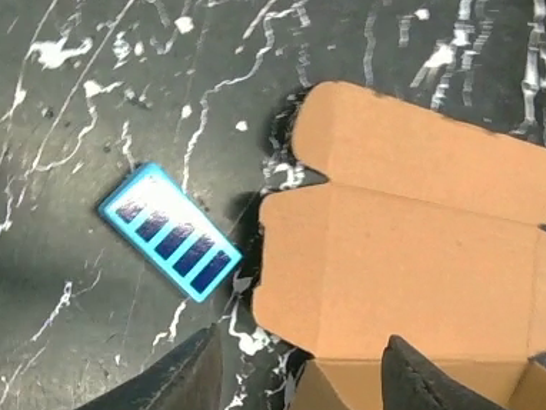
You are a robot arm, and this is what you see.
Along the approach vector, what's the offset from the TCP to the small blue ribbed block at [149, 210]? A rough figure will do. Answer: 3 inches
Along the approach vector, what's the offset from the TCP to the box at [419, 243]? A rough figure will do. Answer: 6 inches
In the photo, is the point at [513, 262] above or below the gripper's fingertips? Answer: above
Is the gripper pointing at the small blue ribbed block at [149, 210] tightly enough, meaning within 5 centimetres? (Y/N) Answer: N
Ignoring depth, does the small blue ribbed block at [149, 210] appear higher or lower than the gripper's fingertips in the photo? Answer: higher
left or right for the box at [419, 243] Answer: right
